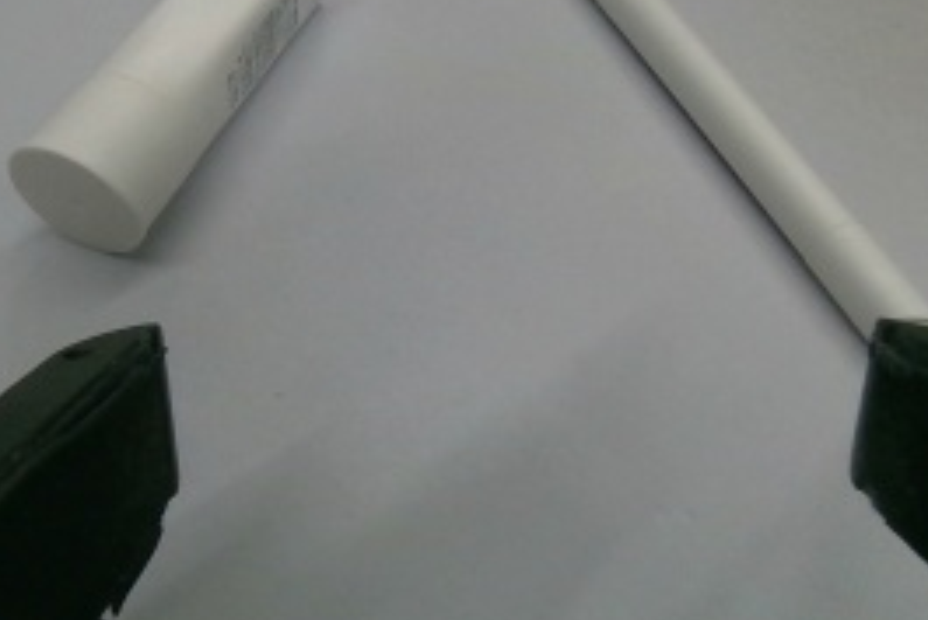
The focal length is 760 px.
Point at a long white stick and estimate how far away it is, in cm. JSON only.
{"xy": [747, 134], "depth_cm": 16.6}
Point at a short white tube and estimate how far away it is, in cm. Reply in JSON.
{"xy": [169, 71], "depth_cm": 14.1}
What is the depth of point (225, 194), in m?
0.15
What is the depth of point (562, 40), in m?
0.19
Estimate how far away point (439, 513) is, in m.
0.12
